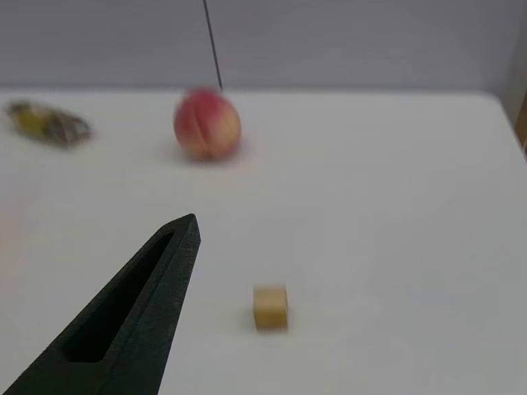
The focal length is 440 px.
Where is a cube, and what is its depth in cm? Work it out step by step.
Location: (271, 295)
Endpoints: (269, 286), (271, 330)
Size in pixels = sqrt((271 - 269)^2 + (330 - 286)^2) = 44 px
Physical size ≈ 3.7 cm
Distance = focal length * physical size / size in pixels = 440 * 3.7 / 44 = 37.0 cm
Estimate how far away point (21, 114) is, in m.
0.564
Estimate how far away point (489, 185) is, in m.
0.527
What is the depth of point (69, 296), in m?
0.398
